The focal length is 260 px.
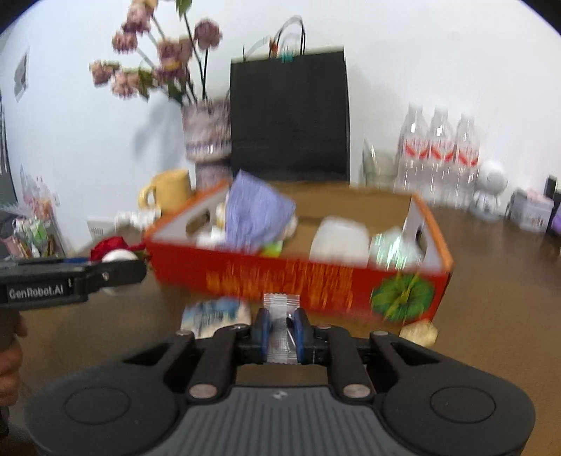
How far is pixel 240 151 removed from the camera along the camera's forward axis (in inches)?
21.40

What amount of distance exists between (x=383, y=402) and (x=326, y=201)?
1.301 feet

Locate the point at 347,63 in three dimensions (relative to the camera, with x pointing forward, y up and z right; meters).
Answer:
(0.467, 0.433, 0.152)

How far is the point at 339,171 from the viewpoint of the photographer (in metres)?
0.495

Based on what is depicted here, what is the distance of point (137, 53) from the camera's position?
574 mm

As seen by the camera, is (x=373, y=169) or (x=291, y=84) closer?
(x=291, y=84)

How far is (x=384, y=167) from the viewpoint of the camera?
1.778ft

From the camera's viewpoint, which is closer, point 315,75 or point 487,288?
point 487,288

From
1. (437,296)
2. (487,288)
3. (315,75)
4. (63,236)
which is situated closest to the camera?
(437,296)

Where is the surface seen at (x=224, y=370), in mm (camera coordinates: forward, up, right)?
(66, -32, -16)

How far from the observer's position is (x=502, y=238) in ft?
1.241

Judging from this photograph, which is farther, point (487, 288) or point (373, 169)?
point (373, 169)

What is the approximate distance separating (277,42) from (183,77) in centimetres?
23.1

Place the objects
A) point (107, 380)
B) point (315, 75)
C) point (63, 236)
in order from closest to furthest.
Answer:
1. point (107, 380)
2. point (315, 75)
3. point (63, 236)

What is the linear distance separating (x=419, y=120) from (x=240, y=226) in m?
0.452

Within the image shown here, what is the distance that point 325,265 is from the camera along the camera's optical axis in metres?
0.219

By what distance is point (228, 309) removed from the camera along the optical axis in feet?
0.806

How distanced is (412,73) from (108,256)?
0.644 metres

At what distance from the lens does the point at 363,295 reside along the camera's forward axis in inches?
8.84

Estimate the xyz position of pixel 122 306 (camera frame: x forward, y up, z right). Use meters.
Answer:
(0.280, -0.067, -0.200)

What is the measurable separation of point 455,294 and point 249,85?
1.755 ft

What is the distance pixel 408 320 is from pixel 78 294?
26.3 centimetres

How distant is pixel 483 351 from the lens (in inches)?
7.31
